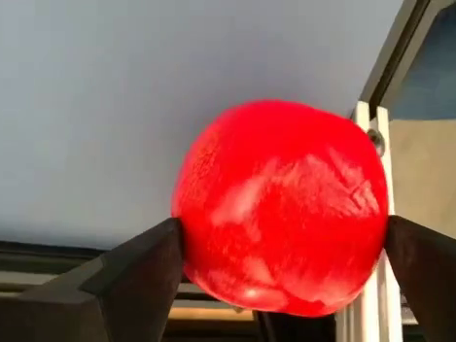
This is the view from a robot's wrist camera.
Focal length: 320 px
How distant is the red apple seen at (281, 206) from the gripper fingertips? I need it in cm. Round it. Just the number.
2
